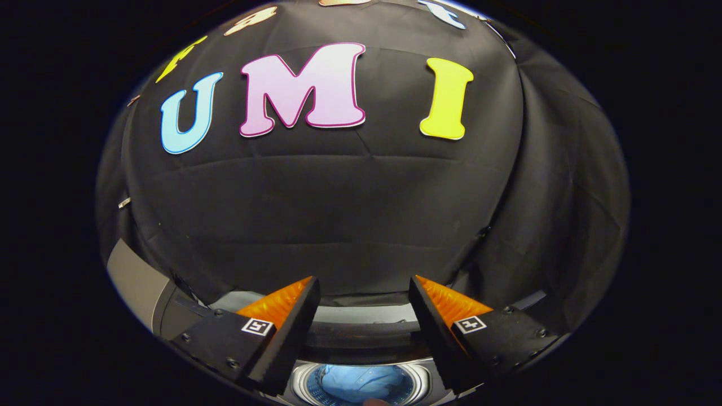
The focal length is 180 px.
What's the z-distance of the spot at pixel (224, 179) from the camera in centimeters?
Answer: 45.7 centimeters
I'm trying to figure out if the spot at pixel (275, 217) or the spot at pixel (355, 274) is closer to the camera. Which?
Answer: the spot at pixel (275, 217)
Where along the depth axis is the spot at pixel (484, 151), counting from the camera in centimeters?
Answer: 49.7 centimeters
